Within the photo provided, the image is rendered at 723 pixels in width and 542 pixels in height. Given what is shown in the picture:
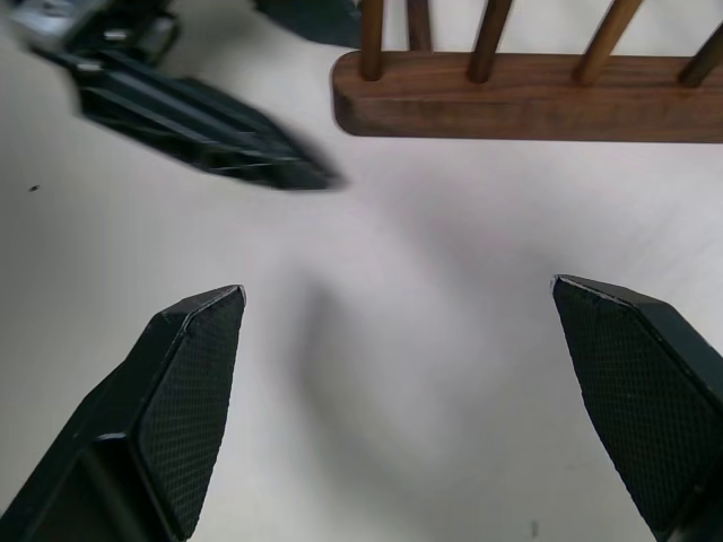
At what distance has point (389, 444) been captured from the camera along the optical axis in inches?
4.91

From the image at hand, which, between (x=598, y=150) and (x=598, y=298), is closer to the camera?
(x=598, y=298)

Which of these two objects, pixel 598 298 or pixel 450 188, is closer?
pixel 598 298

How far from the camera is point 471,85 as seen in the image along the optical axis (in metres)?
0.157

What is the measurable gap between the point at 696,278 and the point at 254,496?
0.152 metres

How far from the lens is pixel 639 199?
0.515 feet

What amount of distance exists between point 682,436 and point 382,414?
7.8cm

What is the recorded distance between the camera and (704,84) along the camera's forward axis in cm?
15.5

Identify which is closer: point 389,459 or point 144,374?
point 144,374

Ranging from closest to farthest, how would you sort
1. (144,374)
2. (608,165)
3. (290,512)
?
(144,374) → (290,512) → (608,165)

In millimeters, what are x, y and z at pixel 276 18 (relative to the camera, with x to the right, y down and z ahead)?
(-34, -107, 189)

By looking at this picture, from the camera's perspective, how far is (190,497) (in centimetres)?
6.9

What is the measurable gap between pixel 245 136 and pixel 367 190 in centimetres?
4.5

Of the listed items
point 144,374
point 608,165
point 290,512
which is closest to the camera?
point 144,374

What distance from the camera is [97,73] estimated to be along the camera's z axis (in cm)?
13.0

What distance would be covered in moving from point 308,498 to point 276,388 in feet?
0.101

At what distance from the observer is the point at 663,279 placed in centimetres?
14.3

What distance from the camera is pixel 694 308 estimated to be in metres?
0.139

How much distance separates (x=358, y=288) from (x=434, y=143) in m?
0.065

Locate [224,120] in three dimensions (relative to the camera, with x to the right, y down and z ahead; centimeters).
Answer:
(-4.1, -4.6, 13.7)

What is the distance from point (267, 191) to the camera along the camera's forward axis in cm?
15.4

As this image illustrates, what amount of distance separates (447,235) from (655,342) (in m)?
0.087

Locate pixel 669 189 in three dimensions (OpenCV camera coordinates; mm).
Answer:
(113, -29, 159)
